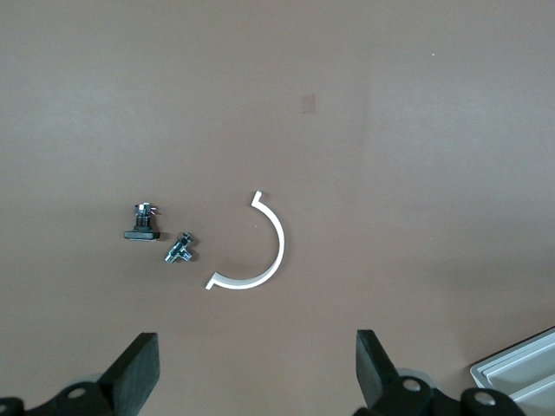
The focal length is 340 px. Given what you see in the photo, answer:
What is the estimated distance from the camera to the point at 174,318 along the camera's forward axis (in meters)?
0.622

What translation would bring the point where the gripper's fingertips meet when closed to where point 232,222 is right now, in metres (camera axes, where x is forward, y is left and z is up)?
(0.426, 0.073, 0.044)

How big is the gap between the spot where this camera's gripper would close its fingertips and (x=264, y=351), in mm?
508

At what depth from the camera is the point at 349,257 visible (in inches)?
23.50

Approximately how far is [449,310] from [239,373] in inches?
16.05

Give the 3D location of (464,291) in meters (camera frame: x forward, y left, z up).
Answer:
(0.603, -0.333, -0.144)

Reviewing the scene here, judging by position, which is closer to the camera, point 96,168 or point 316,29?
point 316,29

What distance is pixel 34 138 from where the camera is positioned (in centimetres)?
57.2

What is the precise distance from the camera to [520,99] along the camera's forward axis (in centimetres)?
54.6

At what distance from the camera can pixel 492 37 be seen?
1.742 feet

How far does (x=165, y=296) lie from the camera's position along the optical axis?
0.615 metres

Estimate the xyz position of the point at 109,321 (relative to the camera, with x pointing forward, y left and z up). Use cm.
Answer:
(62.6, 32.0, -20.7)

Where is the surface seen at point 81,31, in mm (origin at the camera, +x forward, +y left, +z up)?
(542, 323, 293)

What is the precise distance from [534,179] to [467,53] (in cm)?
24.2

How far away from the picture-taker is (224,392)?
64.6 centimetres

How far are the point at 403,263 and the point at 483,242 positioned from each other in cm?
14.3

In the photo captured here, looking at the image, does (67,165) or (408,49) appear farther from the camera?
(67,165)

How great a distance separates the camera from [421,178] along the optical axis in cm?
57.1

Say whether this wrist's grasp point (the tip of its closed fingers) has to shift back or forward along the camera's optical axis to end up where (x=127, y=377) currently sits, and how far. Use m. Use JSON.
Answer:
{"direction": "back", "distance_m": 0.045}

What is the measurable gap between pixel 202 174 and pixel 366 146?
28.2 centimetres

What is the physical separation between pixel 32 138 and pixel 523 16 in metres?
0.829

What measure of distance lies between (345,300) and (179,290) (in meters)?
0.304

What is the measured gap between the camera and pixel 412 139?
56.1 centimetres

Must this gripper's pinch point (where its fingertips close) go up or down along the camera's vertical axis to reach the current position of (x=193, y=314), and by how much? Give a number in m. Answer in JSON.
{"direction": "down", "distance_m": 0.127}

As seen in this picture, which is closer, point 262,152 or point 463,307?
point 262,152
